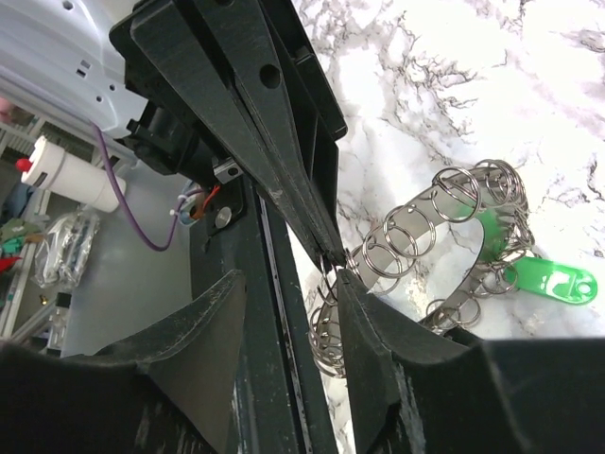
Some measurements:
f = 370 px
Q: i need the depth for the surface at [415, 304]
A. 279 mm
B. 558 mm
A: A. 279 mm
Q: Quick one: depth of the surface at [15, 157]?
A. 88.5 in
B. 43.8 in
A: A. 88.5 in
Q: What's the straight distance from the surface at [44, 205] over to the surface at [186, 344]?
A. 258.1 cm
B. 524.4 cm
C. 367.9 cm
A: A. 258.1 cm
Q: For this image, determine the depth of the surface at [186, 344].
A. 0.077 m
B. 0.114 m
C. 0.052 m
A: A. 0.077 m
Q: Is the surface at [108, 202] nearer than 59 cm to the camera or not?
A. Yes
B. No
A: B. No
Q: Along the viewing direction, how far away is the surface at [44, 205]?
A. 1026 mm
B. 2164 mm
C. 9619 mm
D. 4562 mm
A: B. 2164 mm
